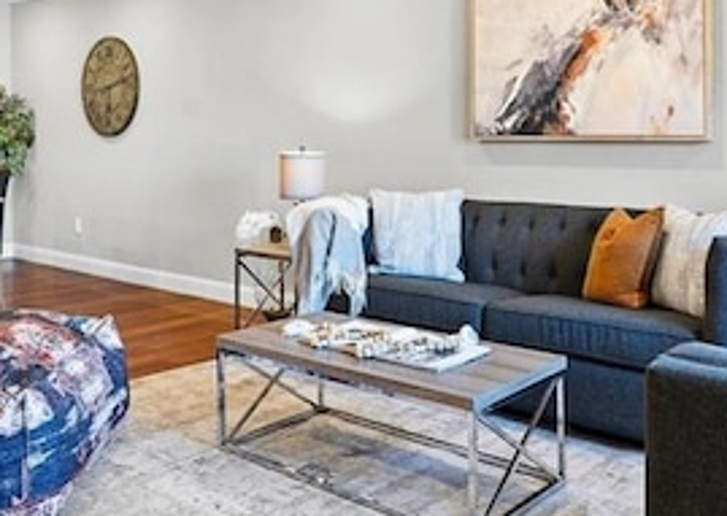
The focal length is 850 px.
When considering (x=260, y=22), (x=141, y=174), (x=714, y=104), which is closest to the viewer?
(x=714, y=104)

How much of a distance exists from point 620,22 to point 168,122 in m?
3.70

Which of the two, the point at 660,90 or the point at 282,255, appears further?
the point at 282,255

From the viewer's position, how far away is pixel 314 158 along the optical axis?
16.1ft

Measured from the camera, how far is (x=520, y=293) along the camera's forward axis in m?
4.01

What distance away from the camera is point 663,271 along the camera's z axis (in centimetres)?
351

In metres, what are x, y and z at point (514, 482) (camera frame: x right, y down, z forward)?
(0.52, 0.75, 2.99)

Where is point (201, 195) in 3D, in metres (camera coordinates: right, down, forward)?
(-1.20, -0.48, 6.30)

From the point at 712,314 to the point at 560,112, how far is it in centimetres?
152

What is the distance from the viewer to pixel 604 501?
284 cm

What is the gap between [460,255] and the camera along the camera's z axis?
438 centimetres

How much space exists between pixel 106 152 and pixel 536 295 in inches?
176

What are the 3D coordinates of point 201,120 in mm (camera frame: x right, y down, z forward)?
(-1195, -1031, 6229)

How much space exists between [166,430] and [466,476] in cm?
121

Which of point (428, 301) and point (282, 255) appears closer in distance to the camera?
point (428, 301)

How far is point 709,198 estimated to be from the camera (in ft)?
12.7

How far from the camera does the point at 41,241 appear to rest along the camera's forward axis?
793cm

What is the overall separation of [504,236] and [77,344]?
2.12 meters

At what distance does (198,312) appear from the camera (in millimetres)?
5802

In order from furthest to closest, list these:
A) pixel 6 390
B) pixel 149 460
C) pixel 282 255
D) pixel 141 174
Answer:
1. pixel 141 174
2. pixel 282 255
3. pixel 149 460
4. pixel 6 390

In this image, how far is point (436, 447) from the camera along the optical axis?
3271 millimetres

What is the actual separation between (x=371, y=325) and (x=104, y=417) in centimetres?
102

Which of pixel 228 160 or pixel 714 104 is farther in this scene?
pixel 228 160
